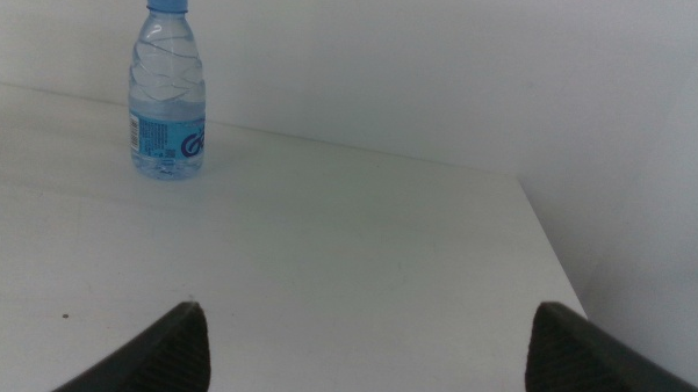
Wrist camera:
Tell me how the hand must move, in its own frame, to be at the bottle at [167, 84].
left 15.9 centimetres, up 0.8 centimetres, forward 36.4 centimetres

How far apart sideways are the gripper tips and the blue label at [162, 138], and in what direction?
left 17.1 centimetres

The blue label at [162, 138]: still ahead of the fingertips after they advance 70 centimetres in the direction they face? Write 1 for yes and 0 for no.
0

